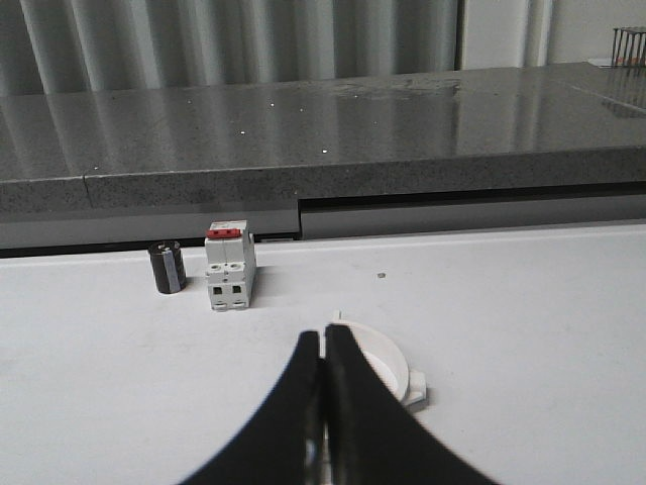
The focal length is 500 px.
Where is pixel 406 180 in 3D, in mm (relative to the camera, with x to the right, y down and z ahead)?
(94, -55, 541)

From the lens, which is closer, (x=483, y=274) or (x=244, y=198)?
(x=483, y=274)

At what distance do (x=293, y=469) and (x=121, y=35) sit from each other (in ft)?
3.820

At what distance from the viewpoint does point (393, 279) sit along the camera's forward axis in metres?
0.493

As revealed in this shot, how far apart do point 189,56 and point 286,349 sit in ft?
2.815

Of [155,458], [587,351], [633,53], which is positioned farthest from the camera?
[633,53]

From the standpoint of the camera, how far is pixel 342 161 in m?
0.541

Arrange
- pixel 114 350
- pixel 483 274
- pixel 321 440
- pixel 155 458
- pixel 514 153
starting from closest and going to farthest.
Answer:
pixel 321 440
pixel 155 458
pixel 114 350
pixel 483 274
pixel 514 153

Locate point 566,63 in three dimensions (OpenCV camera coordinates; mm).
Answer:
(526, -357, 1069)

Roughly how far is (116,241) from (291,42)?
2.141 feet

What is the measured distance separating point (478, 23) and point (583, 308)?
0.786 meters

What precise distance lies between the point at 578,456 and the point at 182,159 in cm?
47.1

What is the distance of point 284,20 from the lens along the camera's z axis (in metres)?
1.033

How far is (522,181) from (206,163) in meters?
0.348

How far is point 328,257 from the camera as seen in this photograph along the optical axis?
1.781 feet

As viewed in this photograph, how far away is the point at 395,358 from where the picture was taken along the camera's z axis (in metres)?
0.366

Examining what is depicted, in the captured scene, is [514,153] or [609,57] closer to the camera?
[514,153]

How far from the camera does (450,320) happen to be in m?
0.429

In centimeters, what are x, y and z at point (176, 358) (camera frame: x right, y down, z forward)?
(-11.7, 10.3, 40.5)

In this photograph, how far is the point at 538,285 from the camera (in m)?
0.470

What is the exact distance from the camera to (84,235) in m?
0.582

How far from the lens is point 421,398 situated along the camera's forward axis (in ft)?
1.111
